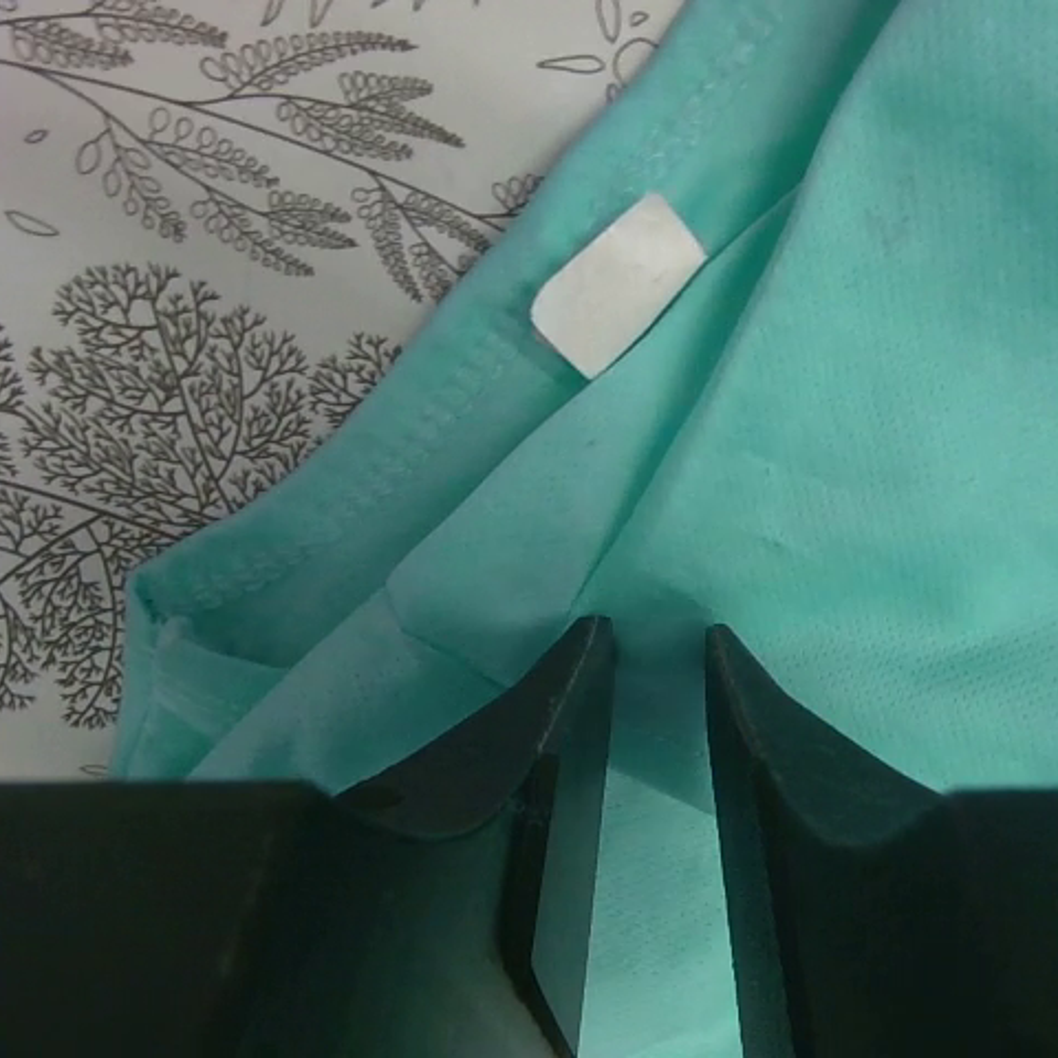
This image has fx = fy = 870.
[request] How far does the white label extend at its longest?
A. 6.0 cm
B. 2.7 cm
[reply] B
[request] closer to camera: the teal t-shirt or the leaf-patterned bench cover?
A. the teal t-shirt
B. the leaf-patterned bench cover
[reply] B
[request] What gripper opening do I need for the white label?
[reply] 1.5 cm
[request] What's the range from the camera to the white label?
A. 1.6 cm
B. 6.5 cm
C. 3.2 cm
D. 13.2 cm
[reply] D
